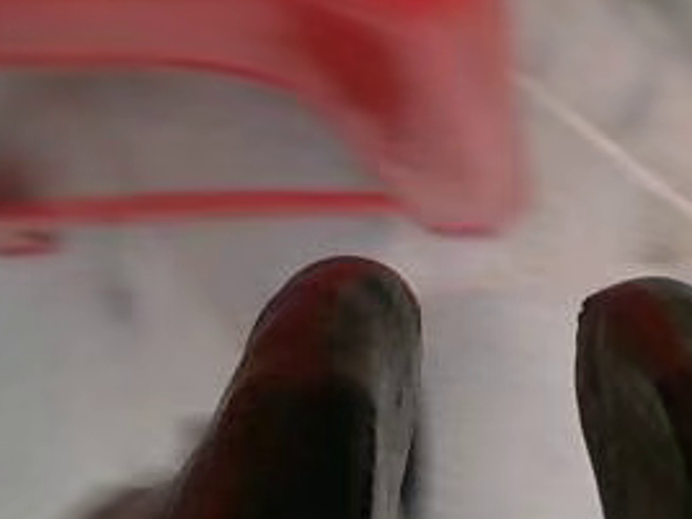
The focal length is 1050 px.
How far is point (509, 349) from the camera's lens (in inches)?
25.11

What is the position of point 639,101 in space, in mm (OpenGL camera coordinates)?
(180, 98, -625)

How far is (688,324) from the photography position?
8.0 centimetres

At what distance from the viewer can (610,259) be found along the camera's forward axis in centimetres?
63.1

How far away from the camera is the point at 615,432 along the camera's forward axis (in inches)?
3.40

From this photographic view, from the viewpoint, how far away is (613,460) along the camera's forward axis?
3.47 inches

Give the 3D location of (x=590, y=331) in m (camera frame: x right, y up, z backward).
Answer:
(0.023, -0.007, -0.097)

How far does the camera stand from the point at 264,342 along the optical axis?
8.2 cm

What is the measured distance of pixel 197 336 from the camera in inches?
25.89

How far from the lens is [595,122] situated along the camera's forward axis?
628mm

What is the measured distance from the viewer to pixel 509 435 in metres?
0.639
